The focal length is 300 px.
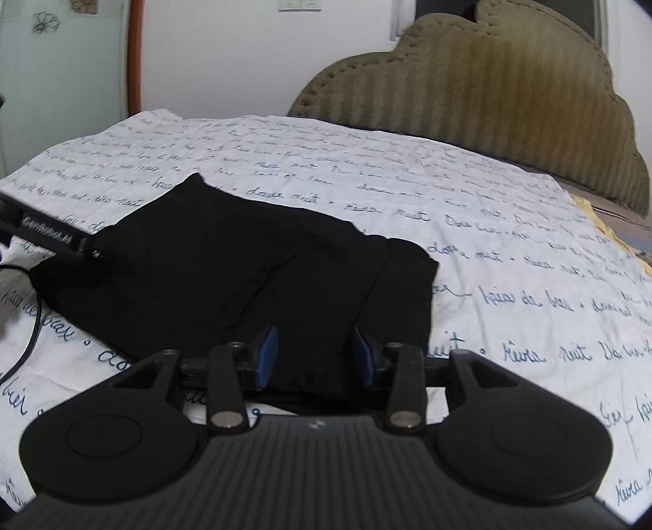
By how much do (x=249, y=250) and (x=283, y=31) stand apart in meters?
1.150

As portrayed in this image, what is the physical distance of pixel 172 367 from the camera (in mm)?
78

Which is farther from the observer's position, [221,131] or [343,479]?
[221,131]

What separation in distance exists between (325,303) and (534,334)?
0.158 meters

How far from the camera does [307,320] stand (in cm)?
16.0

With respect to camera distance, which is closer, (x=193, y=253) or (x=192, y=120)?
(x=193, y=253)

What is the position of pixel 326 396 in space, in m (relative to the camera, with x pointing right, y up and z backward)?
(0.001, -0.056, -0.124)

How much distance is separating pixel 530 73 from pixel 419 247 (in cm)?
117.0

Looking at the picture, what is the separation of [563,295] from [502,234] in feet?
0.363

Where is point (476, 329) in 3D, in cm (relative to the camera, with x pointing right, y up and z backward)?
(10.4, -4.2, -18.5)

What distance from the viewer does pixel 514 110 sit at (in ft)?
2.912

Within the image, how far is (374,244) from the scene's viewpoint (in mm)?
240

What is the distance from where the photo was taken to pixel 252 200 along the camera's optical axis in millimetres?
295

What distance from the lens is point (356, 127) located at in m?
1.039

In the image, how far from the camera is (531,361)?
0.161 meters

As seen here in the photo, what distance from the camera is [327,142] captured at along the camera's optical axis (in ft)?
1.842

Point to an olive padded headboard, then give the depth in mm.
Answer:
(489, 97), 886 mm

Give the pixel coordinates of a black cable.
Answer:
[38,311]

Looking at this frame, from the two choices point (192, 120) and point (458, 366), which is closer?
point (458, 366)
